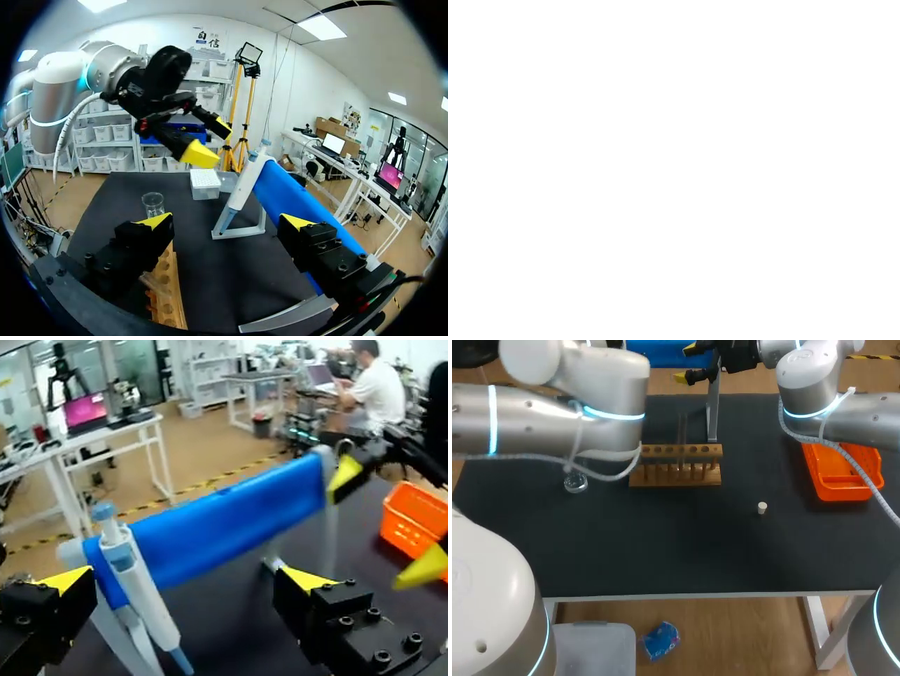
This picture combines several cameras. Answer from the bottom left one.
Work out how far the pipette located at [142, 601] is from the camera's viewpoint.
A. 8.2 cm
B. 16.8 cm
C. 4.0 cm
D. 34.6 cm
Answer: B
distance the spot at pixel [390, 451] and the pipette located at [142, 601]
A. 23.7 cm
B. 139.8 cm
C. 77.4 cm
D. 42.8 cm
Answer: A
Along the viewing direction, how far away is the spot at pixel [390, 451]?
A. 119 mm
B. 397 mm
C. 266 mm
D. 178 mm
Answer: D
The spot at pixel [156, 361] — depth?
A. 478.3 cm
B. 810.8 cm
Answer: A
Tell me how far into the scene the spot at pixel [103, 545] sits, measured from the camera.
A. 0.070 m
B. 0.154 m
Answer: B
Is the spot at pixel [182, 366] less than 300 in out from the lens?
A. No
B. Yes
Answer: B
